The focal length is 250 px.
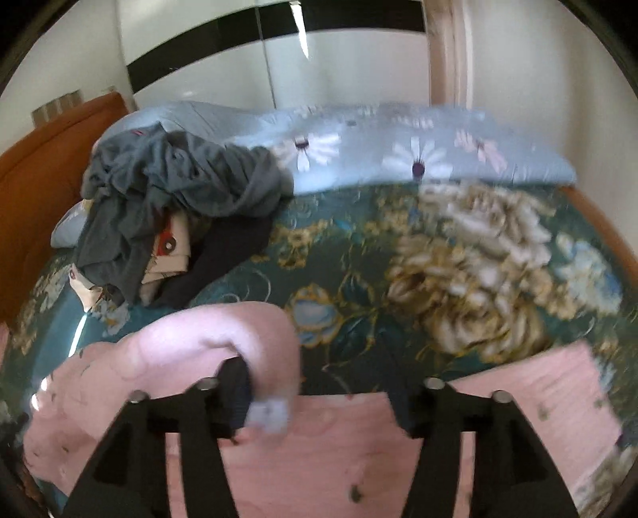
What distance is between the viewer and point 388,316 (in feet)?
0.84

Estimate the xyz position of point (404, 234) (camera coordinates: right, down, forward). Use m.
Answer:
(0.130, -0.060, 0.349)

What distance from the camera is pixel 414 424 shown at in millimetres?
63

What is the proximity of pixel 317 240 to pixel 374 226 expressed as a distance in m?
0.09

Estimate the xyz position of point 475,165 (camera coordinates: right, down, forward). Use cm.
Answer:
(35.1, -24.1, 42.3)

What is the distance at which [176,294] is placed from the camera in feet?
1.03

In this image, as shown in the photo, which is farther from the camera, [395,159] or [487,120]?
[487,120]

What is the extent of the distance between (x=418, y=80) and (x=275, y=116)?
101.1 centimetres

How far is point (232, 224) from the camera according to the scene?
14.49 inches

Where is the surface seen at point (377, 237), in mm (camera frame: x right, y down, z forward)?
(88, -54, 353)

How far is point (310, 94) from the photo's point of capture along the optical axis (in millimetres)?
1248

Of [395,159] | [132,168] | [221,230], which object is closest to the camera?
[132,168]

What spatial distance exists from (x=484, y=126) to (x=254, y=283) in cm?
83.1

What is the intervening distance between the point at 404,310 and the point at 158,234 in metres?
0.34

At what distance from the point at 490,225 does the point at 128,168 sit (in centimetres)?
57.4

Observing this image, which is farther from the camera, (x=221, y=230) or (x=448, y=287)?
(x=221, y=230)

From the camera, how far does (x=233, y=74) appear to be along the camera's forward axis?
3.641ft

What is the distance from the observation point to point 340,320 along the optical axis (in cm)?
26.4

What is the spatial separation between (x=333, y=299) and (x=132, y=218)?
302mm

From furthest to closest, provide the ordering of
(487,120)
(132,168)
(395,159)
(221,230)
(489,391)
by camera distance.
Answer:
(487,120)
(395,159)
(221,230)
(132,168)
(489,391)

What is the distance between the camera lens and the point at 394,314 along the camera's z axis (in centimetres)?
25.7

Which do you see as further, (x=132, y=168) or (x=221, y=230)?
(x=221, y=230)

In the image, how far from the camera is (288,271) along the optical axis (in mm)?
332
